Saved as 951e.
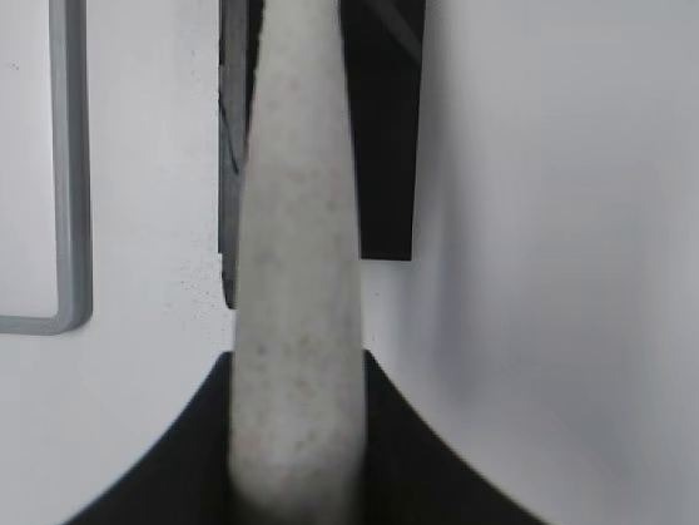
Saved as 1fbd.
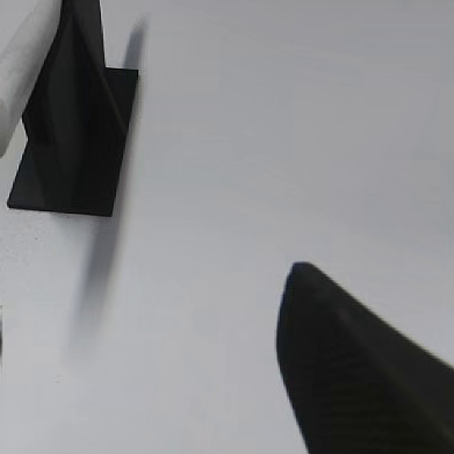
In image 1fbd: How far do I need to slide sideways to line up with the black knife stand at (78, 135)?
4.0 cm left
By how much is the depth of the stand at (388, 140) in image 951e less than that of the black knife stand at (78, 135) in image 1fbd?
17.3 cm
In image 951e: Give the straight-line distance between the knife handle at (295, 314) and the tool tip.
4.1 cm
